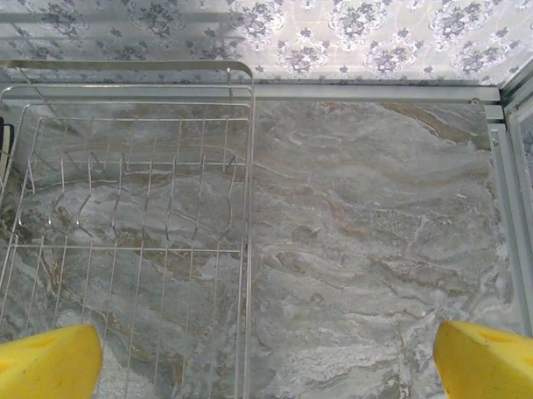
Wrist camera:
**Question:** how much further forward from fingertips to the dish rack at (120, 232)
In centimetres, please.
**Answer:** 30.8 cm

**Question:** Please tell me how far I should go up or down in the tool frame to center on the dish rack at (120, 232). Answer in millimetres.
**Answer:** down 136 mm

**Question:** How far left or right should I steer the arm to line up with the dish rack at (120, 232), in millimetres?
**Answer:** left 182 mm

